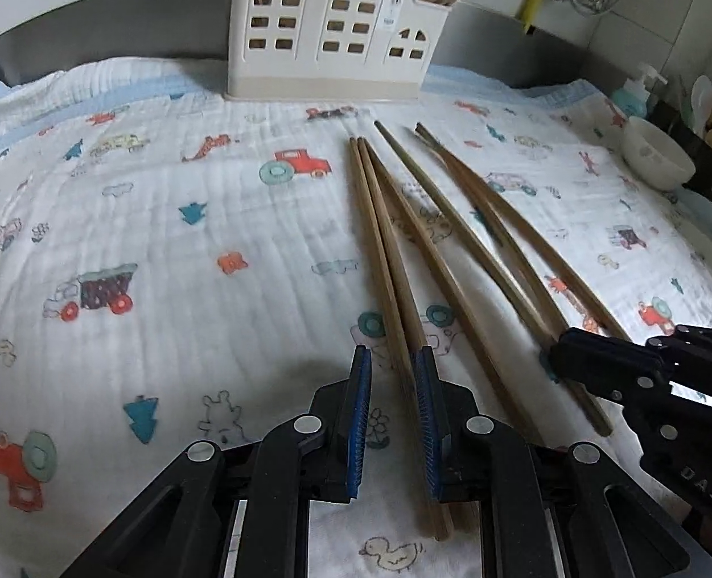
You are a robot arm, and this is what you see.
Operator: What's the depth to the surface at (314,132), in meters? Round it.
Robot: 0.24
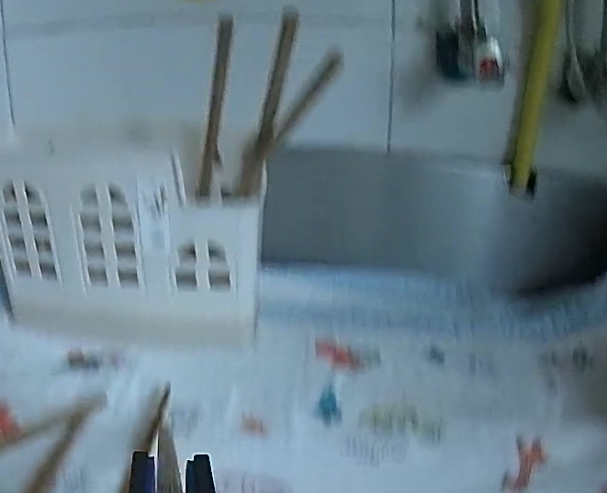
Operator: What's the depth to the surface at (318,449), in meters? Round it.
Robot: 0.30
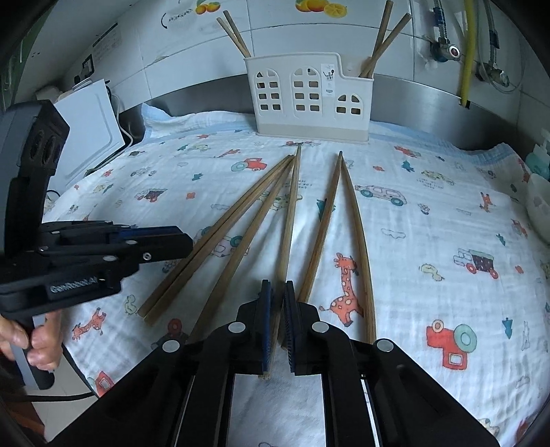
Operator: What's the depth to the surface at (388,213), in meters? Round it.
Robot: 0.18
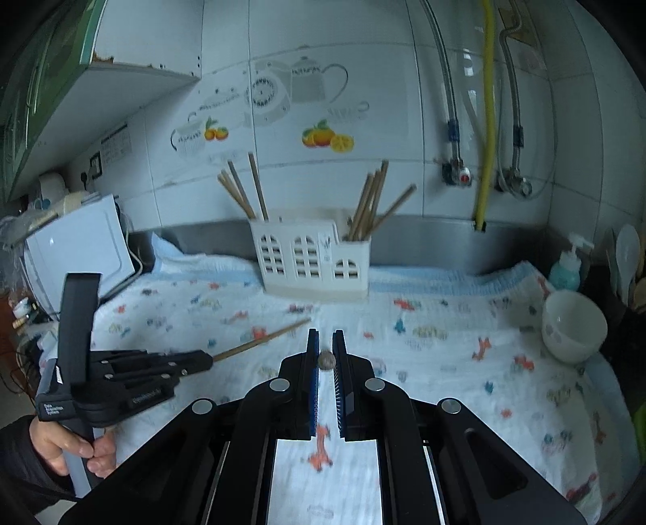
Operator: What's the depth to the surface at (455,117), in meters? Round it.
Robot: 0.32
